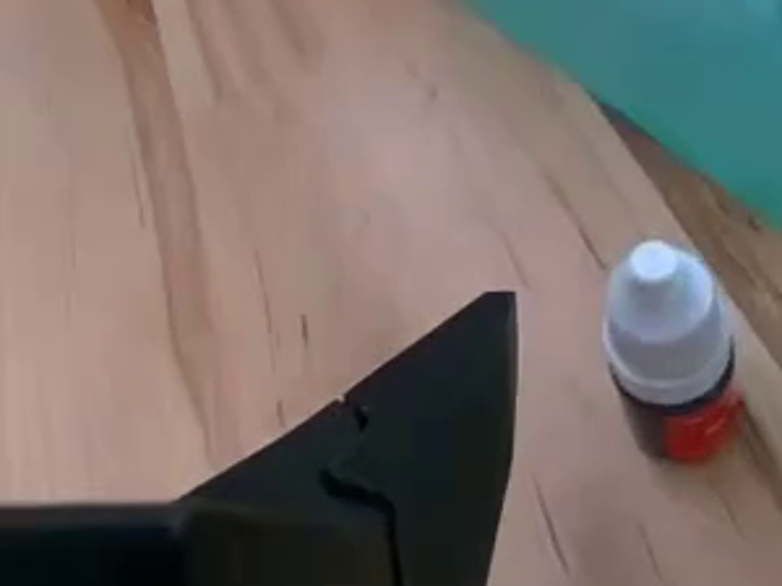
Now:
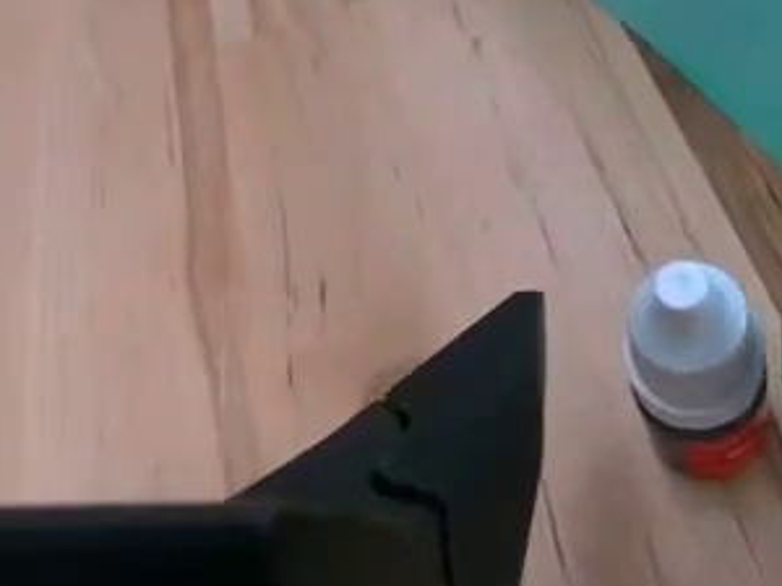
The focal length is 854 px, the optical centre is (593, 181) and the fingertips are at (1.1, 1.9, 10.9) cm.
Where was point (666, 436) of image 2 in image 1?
[644, 417]
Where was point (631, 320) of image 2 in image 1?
[607, 305]
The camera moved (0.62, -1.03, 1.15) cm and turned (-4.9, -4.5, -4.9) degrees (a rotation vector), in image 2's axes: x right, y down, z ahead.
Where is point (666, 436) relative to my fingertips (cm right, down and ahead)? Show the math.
In image 1: (644, 417)
Lens distortion: small
With the camera's turn undone = (644, 417) rotated by (4.9, 4.5, 4.9) degrees = (693, 348)
Shift in y = 348 - 436 = -88 px
Pixels from centre = 348 - 181 = 167 px
Depth = (focal length * move down - pixels from centre * move ahead) / shift = (854 * (-1.03) - 167 * 1.15) / (-88) = (-879.62 - 192.05) / (-88) = -1071.67 / (-88) = 12.2 cm
Right of the camera = (x - centre x) * depth / focal length = (666 - 593) * 12.2 / 854 = 1.0 cm
Down from the camera = (y - centre y) * depth / focal length = (436 - 181) * 12.2 / 854 = 3.6 cm
From the fingertips = (right, down, depth) - fingertips = (1.0, 3.6, 12.2) - (1.1, 1.9, 10.9) = (-0.1, 1.7, 1.3) cm
Between the fingers? no
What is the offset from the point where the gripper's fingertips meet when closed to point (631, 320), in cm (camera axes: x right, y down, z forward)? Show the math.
In image 1: (607, 305)
Lens distortion: small
With the camera's turn undone = (607, 305) rotated by (4.9, 4.5, 4.9) degrees = (666, 235)
Shift in y = 235 - 320 = -85 px
Pixels from centre = 235 - 181 = 54 px
Depth = (focal length * move down - pixels from centre * move ahead) / shift = (854 * (-1.03) - 54 * 1.15) / (-85) = (-879.62 - 62.1) / (-85) = -941.72 / (-85) = 11.1 cm
Right of the camera = (x - centre x) * depth / focal length = (631 - 593) * 11.1 / 854 = 0.5 cm
Down from the camera = (y - centre y) * depth / focal length = (320 - 181) * 11.1 / 854 = 1.8 cm
From the fingertips = (right, down, depth) - fingertips = (0.5, 1.8, 11.1) - (1.1, 1.9, 10.9) = (-0.6, -0.1, 0.2) cm
Between the fingers? yes
